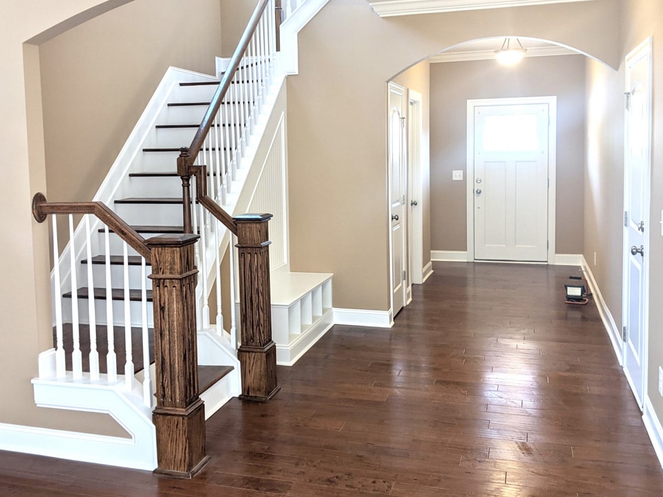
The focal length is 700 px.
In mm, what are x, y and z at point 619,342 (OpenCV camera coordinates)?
(1991, 648, 4916)

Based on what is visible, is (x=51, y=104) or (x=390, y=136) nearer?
(x=51, y=104)

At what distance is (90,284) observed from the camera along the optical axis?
3.23 m

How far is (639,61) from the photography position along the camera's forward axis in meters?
4.10

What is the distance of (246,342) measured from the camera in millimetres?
4121

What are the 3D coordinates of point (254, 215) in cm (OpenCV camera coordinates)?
(-45, -20, 407)

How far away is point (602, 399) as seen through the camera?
4133 mm

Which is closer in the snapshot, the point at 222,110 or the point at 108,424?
the point at 108,424

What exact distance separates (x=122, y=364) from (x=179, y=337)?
2.75 feet

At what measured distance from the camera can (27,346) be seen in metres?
3.38

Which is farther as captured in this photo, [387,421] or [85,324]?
[85,324]

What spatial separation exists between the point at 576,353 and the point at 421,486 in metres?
2.47

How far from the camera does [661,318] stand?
335cm

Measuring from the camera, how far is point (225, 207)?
16.0 ft

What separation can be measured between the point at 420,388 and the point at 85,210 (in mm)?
2310

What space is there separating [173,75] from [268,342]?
3189 millimetres

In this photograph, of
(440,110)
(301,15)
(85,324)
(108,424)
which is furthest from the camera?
(440,110)

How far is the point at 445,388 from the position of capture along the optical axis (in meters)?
4.33

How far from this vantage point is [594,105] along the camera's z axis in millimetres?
7157

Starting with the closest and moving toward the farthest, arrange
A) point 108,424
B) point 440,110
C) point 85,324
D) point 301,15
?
point 108,424
point 85,324
point 301,15
point 440,110

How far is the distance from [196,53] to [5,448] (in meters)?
4.52

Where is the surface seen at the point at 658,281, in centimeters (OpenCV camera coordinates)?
(156, 16, 341)

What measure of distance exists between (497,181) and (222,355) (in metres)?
5.96
